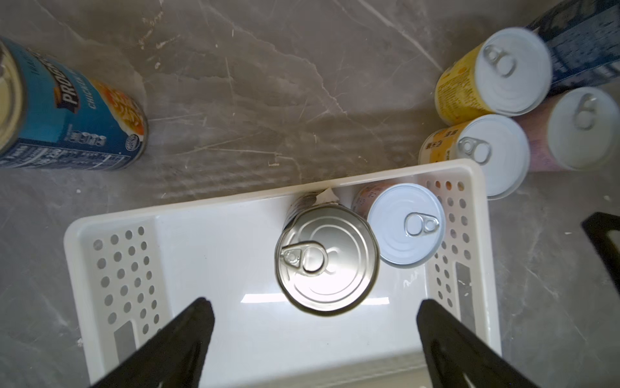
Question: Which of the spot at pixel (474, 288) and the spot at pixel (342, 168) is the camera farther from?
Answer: the spot at pixel (342, 168)

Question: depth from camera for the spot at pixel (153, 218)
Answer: 24 centimeters

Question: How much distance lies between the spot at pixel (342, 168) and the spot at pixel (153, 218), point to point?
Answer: 22 centimeters

